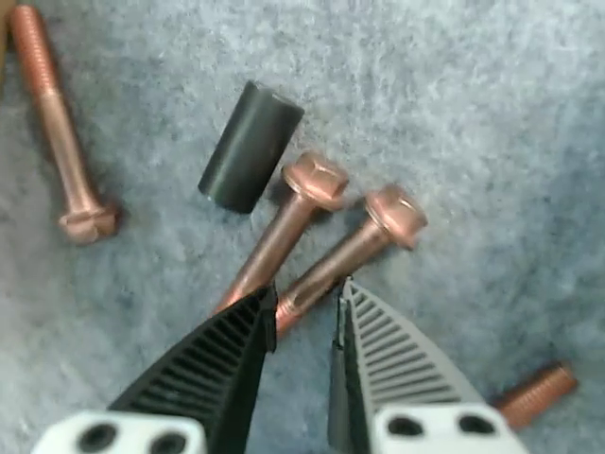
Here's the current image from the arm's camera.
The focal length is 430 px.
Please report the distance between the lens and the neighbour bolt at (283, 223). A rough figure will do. roughly 13cm
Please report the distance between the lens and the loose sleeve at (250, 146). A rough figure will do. roughly 12cm
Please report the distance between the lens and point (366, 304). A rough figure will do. roughly 11cm
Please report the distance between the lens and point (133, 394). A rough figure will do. roughly 8cm
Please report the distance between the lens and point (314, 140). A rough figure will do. roughly 14cm
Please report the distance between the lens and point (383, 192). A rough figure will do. roughly 13cm
